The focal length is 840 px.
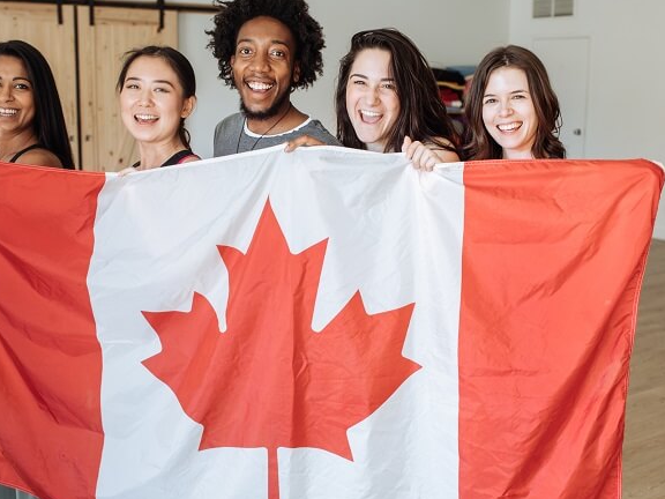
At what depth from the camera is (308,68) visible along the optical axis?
96.2 inches

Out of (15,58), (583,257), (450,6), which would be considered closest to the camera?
(583,257)

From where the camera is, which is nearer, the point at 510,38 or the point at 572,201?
the point at 572,201

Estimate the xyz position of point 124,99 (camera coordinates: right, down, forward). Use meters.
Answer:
(-0.51, -0.37, 2.04)

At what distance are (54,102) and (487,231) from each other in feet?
3.81

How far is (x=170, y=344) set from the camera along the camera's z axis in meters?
1.90

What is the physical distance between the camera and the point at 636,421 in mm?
3700

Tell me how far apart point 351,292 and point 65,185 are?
2.33 feet

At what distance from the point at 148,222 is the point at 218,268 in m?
0.20

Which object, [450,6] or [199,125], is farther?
[450,6]

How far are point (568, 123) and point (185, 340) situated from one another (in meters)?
8.13

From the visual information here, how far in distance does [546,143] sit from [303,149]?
0.62 meters

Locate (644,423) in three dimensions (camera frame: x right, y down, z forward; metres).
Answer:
(1.36, 0.76, 3.67)

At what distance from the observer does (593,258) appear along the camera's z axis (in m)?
1.76

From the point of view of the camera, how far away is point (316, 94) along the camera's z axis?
8255 millimetres

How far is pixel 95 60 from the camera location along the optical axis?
6930 millimetres

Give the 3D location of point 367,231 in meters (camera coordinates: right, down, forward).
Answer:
(0.08, -0.04, 1.83)

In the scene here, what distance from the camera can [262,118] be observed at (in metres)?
2.28

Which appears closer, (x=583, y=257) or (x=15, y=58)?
(x=583, y=257)

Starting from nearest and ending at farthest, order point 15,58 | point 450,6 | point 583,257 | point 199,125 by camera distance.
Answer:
1. point 583,257
2. point 15,58
3. point 199,125
4. point 450,6

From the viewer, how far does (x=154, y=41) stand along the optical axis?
7226 millimetres

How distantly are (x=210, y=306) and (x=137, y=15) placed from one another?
5789 millimetres

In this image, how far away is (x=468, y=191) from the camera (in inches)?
70.7
